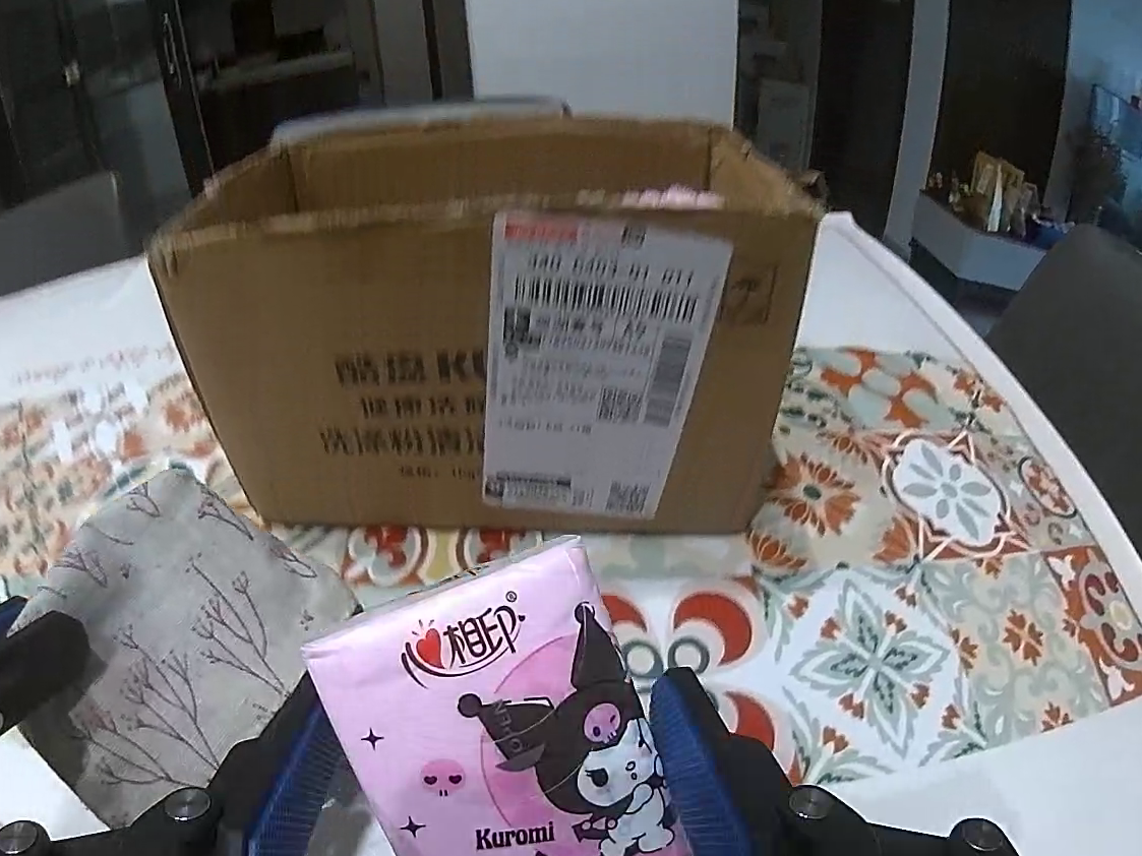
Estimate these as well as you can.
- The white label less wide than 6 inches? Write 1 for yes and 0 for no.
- 1
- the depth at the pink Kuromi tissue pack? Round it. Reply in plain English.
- Looks like 4 inches.
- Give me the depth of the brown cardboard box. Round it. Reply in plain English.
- Depth: 7 inches.
